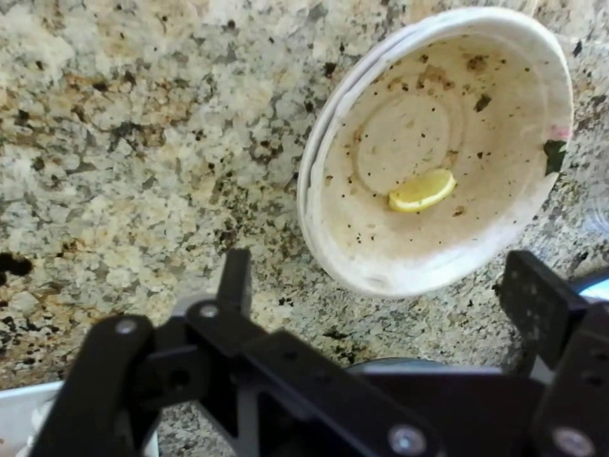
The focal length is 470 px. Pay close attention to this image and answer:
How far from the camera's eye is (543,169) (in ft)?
1.180

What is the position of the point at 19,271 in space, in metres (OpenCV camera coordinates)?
(-0.197, 0.030, 0.316)

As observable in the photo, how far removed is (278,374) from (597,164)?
0.488 m

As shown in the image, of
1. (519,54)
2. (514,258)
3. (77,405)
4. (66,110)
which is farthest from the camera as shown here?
(519,54)

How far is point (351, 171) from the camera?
36.1 cm

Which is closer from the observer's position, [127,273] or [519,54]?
[519,54]

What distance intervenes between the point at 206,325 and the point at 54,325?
295 mm

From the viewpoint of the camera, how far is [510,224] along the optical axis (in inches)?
14.88

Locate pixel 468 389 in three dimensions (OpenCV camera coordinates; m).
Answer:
(0.032, 0.032, 0.092)

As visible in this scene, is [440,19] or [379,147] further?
[379,147]

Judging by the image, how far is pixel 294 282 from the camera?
16.07 inches

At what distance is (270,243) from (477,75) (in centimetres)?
20.0

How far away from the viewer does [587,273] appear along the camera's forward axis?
557 millimetres

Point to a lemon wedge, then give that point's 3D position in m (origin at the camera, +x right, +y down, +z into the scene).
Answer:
[422, 190], at (0.095, -0.031, 0.378)

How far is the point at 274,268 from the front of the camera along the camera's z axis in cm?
39.2

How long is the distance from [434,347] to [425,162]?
0.243 m

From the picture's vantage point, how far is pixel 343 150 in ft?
1.140

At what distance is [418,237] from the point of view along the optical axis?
395 millimetres
